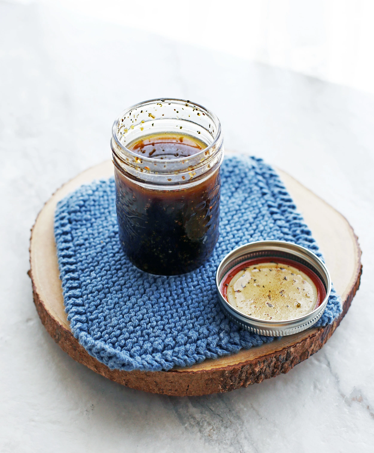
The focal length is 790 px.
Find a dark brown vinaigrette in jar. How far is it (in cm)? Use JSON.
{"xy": [167, 213], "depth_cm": 49.3}
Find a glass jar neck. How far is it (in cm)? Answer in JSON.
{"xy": [168, 124], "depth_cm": 53.1}
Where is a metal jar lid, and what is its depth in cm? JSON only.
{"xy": [277, 253], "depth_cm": 52.6}
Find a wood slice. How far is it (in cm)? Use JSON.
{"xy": [210, 369], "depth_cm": 47.6}
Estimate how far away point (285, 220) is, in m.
0.56
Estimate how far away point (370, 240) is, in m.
0.61
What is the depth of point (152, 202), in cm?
48.9
